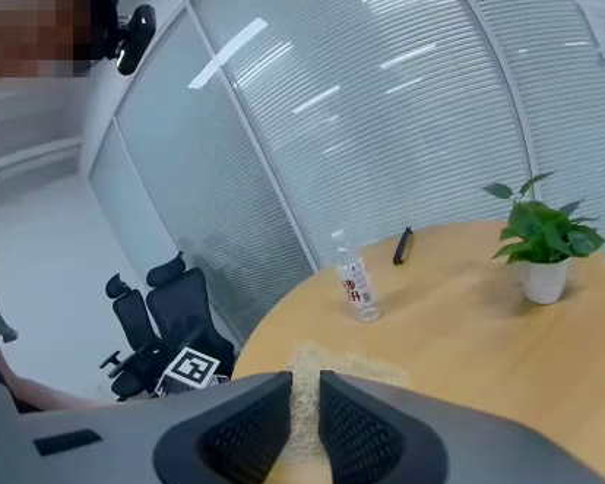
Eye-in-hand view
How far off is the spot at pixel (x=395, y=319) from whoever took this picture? 46.0 centimetres
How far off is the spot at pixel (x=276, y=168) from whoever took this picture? 108.6 centimetres
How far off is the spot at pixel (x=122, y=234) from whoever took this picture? 206.0 centimetres
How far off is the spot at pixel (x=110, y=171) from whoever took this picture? 173.6 centimetres
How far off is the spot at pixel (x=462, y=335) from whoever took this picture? 32.6 centimetres
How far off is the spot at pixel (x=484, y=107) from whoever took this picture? 61.9 centimetres
